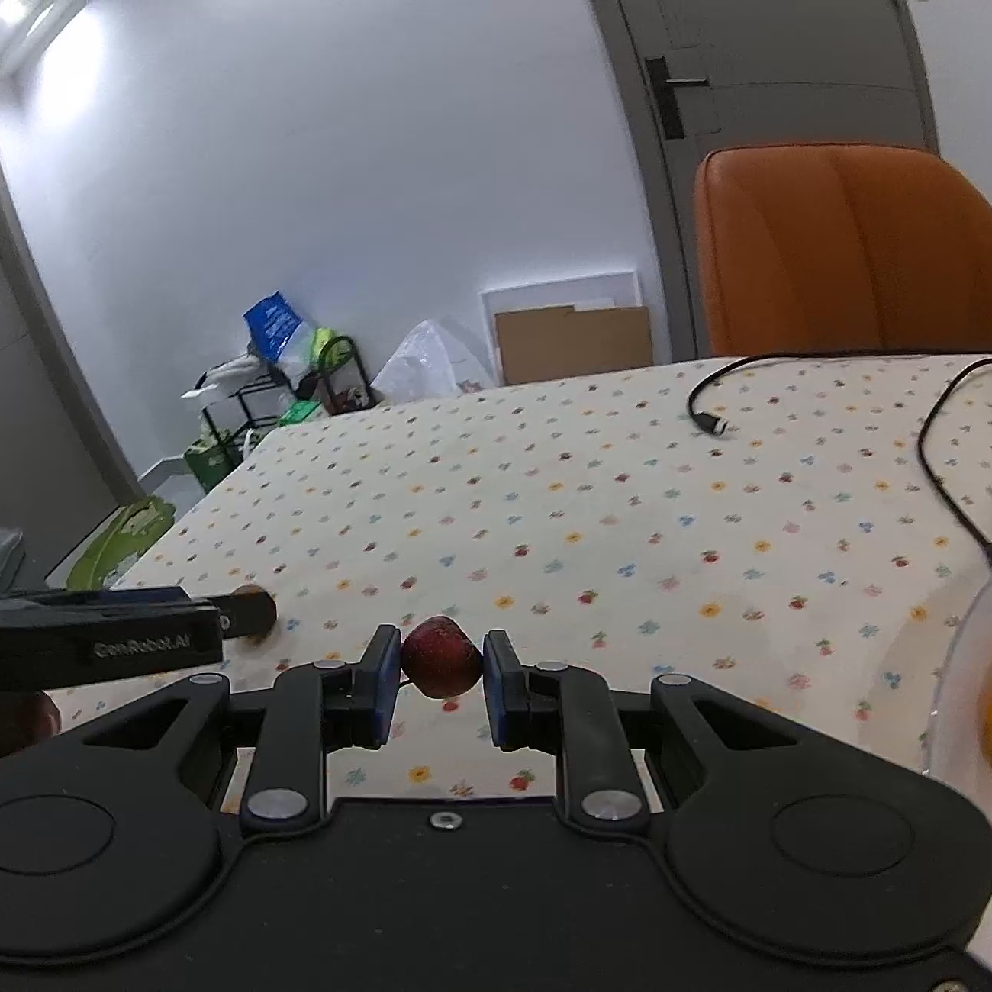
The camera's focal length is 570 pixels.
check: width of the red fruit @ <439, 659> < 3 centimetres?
yes
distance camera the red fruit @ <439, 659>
roughly 12.5 centimetres
